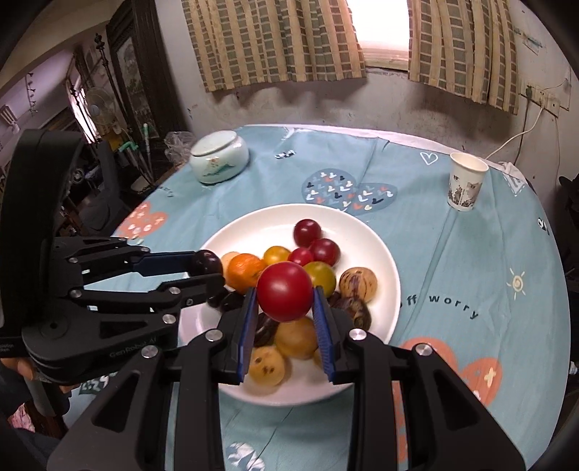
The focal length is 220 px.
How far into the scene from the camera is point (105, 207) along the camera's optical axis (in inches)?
57.24

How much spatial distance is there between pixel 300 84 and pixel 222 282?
41.47 inches

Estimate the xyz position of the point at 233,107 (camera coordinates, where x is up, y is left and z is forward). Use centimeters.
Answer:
(76.8, 31.4, 113.4)

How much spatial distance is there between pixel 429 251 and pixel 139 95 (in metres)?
1.816

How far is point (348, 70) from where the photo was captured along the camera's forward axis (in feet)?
2.226

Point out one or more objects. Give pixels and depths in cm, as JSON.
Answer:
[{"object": "plate", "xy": [369, 231], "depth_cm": 25.5}, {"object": "red tomato", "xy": [284, 291], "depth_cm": 11.0}, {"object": "plum", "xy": [208, 262], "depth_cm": 16.4}]

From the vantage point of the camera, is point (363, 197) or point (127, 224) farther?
point (127, 224)

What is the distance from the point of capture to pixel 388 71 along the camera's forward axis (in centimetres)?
65.1

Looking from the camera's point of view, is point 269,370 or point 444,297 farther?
point 444,297

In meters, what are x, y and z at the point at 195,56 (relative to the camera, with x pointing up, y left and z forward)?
(1.091, 0.553, 0.929)

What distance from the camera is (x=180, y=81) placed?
1118 millimetres

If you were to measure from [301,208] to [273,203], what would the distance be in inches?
3.25

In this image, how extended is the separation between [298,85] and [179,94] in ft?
3.002

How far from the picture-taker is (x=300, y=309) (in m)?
0.113

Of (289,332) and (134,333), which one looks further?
(289,332)

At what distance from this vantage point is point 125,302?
0.086 meters

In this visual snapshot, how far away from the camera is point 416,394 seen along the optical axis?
49 millimetres

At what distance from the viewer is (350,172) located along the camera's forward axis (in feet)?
1.297
